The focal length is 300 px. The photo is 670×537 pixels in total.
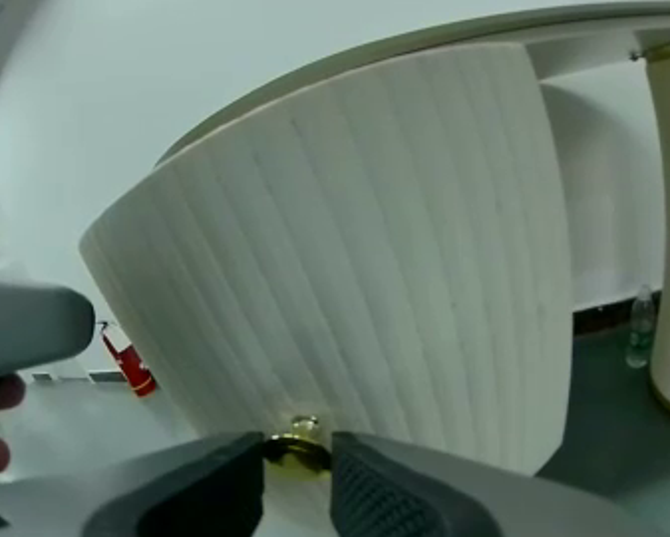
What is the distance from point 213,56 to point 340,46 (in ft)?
1.289

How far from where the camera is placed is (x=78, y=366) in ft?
6.146

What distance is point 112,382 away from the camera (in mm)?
1729

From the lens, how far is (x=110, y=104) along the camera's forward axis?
2.955 feet

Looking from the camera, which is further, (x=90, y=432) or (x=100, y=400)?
(x=100, y=400)

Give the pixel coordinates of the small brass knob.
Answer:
[299, 436]

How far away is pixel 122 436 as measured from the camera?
3.875 feet

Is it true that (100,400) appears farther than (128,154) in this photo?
Yes

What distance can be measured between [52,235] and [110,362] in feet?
3.055

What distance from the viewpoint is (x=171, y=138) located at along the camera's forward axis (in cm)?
90.3

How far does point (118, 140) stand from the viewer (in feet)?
3.128

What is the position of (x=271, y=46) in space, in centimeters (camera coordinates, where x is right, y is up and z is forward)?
(-16.4, 62.7, 73.0)

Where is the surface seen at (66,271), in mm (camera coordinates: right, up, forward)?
(-1572, -2, 1373)

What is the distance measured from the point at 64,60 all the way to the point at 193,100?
80.8 centimetres

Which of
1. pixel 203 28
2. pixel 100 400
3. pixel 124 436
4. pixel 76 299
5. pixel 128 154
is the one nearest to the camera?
pixel 76 299

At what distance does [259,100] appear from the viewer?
0.212 meters

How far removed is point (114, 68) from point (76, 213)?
0.745 metres

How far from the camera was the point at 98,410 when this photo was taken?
146.2 centimetres
